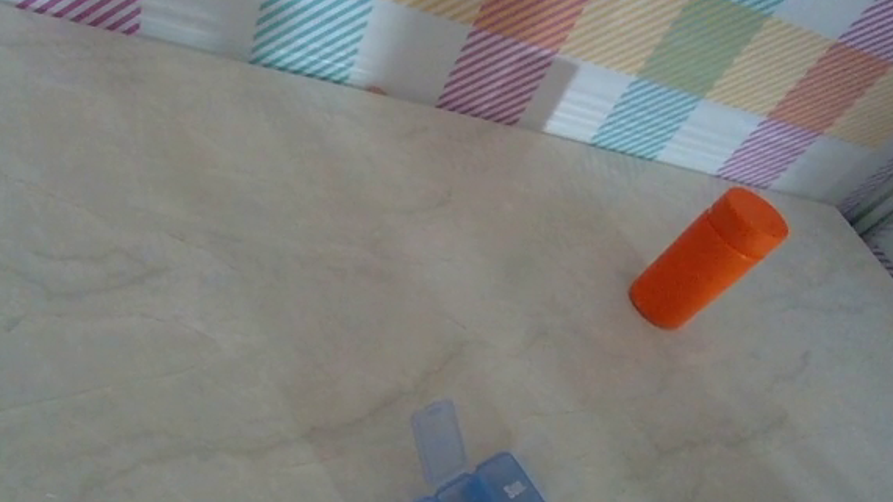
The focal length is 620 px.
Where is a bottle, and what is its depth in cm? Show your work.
Pixel: (729, 240)
Opposite edges: (645, 316), (768, 203)
Apparent span = √((768 − 645)² + (316 − 203)²) = 167 px
True span ≈ 11.7 cm
Distance from the camera = focal length × true span ÷ apparent span = 620 × 11.7 ÷ 167 = 43.4 cm
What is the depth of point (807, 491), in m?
0.43
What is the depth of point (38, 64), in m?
0.42
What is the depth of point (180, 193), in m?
0.40
